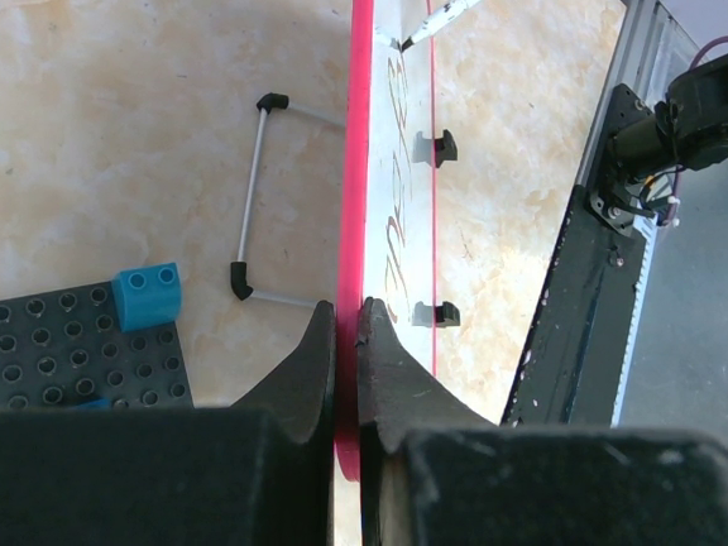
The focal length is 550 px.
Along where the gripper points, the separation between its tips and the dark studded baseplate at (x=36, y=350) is 0.062 metres.
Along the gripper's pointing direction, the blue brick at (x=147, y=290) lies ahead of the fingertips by 0.091 metres.
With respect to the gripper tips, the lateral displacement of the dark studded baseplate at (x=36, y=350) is 0.170 metres to the left.
